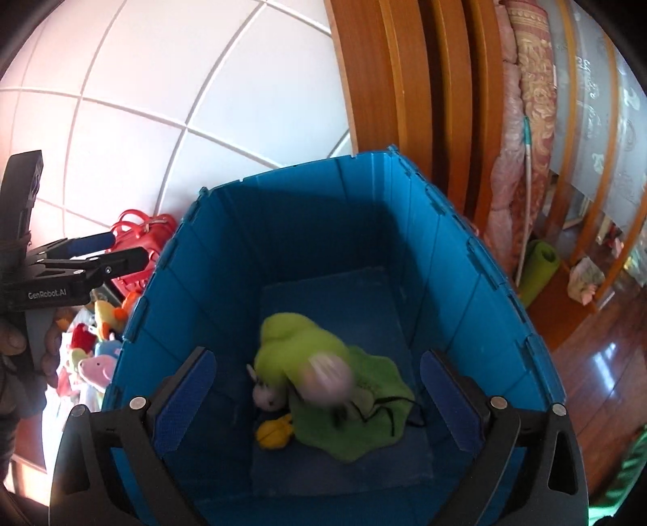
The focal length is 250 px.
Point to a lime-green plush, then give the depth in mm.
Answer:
(299,348), 362 mm

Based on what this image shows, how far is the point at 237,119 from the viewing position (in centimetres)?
55.7

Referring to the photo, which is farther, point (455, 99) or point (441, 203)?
point (455, 99)

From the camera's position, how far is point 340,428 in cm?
36.4

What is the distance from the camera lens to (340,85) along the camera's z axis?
53.6cm

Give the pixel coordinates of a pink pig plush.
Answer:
[97,368]

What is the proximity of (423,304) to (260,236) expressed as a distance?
1.241 feet

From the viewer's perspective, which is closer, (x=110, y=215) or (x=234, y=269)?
(x=234, y=269)

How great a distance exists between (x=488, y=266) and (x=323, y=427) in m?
0.35

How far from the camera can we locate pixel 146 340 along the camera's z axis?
0.24 metres

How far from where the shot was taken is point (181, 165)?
0.60m

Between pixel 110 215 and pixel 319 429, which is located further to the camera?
pixel 110 215

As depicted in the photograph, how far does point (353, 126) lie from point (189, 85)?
45.9cm

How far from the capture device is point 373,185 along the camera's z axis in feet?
1.60

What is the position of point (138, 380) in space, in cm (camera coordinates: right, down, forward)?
(-19.9, 11.5, 20.7)

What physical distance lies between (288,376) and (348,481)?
21.6 cm

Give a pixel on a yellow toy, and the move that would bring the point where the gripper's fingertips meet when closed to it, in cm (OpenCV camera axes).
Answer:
(275,435), offset (-7.2, 22.7, 22.1)

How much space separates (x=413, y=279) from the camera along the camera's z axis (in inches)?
16.06

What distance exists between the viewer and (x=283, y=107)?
560mm

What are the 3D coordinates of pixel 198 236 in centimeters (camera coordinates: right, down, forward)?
(-21.0, -7.0, 39.8)
